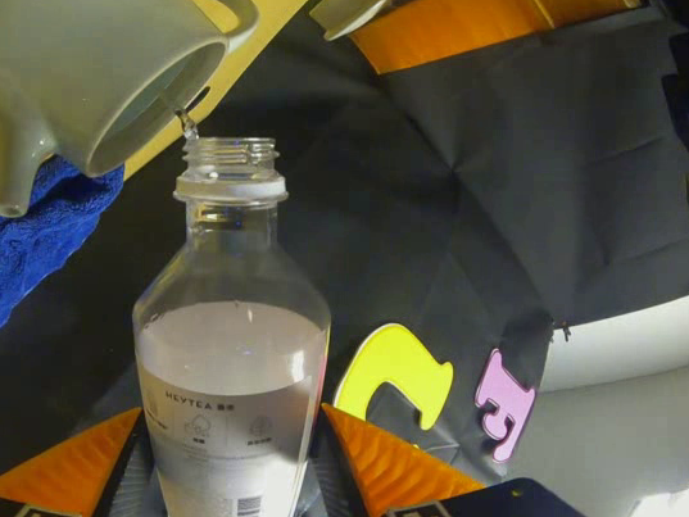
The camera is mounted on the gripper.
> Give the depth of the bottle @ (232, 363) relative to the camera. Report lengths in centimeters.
9.7 cm
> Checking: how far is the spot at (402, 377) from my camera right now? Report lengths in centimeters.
76.6 cm
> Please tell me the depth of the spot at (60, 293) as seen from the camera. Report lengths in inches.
16.8 in
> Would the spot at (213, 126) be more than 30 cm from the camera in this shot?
Yep
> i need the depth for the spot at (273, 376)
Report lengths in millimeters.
101 mm
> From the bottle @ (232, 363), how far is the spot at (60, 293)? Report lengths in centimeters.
46.4 cm
